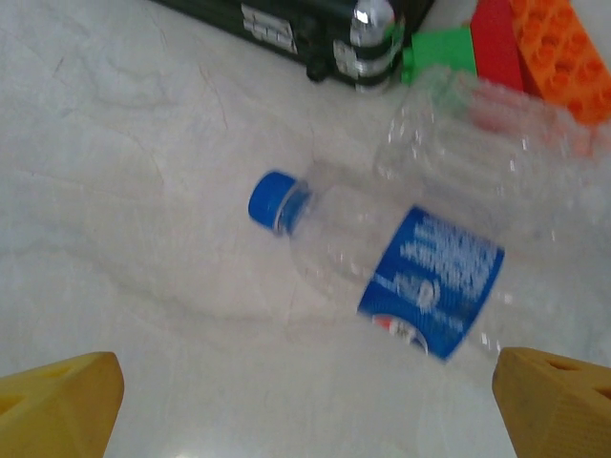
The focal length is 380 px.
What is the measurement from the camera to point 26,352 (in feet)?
0.769

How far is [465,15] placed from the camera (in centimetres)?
22.2

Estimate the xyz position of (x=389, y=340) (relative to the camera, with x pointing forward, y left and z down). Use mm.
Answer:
(196, -46, 57)

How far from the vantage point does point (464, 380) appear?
0.608 ft

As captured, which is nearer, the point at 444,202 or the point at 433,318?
the point at 433,318

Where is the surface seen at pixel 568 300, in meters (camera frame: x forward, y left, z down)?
(0.141, -0.101, 0.026)

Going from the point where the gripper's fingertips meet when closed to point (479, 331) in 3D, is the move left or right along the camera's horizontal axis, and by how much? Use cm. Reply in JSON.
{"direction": "right", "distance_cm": 6.5}

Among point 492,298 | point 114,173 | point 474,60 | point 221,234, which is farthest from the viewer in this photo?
point 114,173

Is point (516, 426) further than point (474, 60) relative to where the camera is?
No

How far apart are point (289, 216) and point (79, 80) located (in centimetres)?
20.4

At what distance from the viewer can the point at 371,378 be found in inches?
7.63

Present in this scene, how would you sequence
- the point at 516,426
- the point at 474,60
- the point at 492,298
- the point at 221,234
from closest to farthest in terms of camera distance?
the point at 516,426, the point at 492,298, the point at 474,60, the point at 221,234

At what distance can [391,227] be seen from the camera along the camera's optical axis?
152 mm

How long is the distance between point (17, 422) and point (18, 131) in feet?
0.921

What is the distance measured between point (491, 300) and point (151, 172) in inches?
8.13

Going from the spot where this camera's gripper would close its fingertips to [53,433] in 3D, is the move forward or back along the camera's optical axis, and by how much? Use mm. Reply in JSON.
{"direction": "back", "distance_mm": 24}

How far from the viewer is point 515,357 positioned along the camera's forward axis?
85mm

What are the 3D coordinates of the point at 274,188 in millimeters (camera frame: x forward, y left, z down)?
(182, 13, -20)

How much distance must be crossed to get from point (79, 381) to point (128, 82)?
0.779ft

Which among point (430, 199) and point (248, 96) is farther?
point (248, 96)

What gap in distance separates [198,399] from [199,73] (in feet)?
0.666

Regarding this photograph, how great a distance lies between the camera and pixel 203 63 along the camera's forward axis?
249mm

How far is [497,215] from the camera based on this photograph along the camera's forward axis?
162 millimetres

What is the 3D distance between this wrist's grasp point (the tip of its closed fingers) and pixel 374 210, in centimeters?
8.4

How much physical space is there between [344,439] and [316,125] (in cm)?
17.4

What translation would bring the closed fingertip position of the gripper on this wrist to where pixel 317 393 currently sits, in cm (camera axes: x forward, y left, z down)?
(10.5, -0.7, 5.1)

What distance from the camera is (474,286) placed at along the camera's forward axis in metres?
0.139
